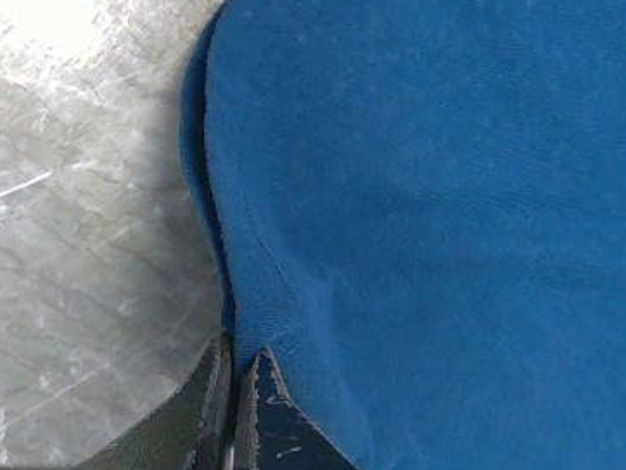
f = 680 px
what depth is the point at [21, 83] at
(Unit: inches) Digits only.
7.4
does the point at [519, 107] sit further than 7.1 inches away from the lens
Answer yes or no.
Yes
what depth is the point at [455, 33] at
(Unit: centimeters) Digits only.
24.1
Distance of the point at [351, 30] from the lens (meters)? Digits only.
0.224
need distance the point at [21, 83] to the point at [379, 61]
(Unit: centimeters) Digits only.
11.3
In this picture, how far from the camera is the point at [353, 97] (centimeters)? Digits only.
22.7
